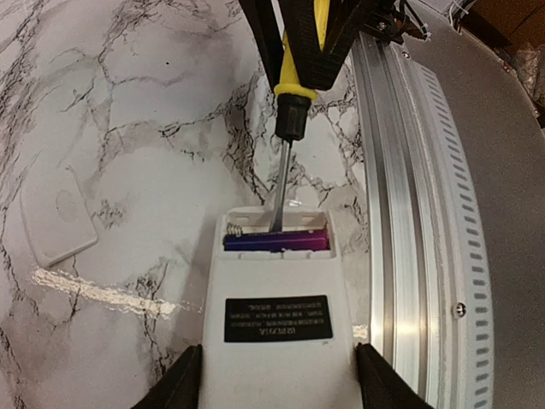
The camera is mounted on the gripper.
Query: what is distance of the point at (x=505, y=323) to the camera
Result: Roughly 174mm.
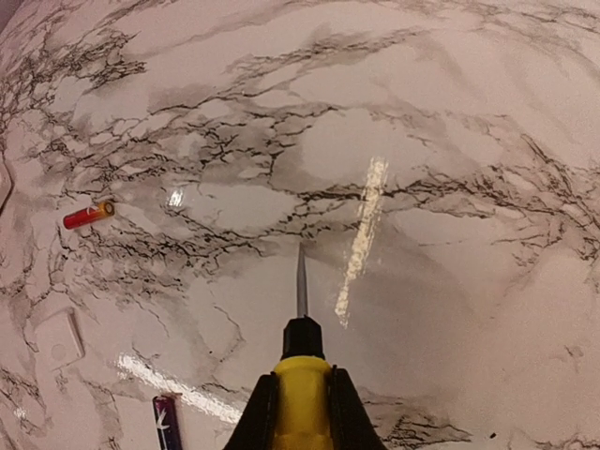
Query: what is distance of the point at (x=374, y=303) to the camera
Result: Roughly 140mm.
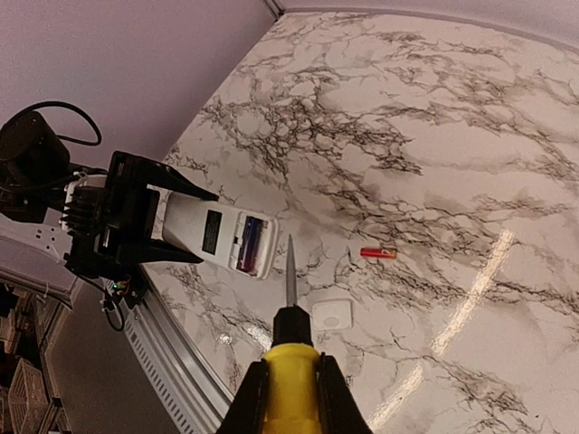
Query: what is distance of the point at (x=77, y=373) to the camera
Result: Roughly 581mm.
